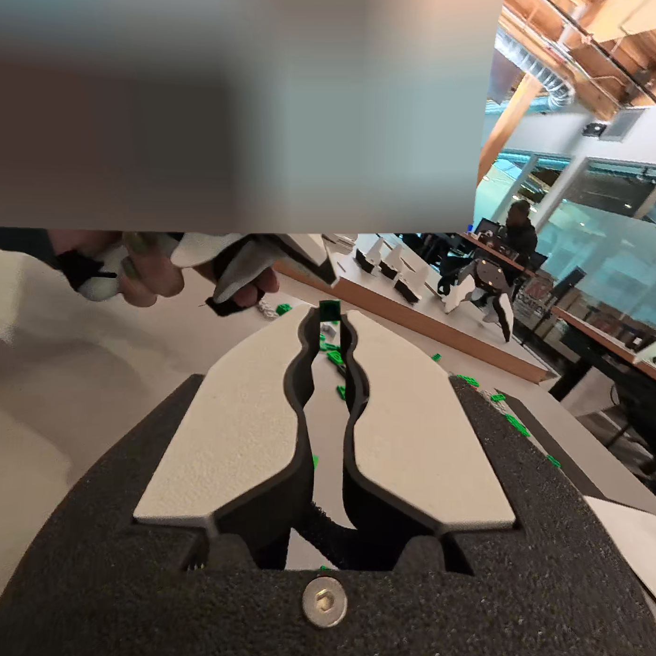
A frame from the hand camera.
1. What's the spatial distance between the point at (483, 226) and the point at (238, 614) (centimeters)? Format: JSON
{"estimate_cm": 498.7}
2. nearer the camera? the point at (483, 226) or the point at (34, 460)
Format: JSON
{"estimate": "point at (34, 460)"}
3. In this picture, how far from the camera is the point at (365, 452) (centimeters)? Format: JSON
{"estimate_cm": 7.4}
4. how far away is the point at (588, 9) from the point at (175, 316)
Answer in centimeters. Format: JSON
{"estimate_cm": 584.7}
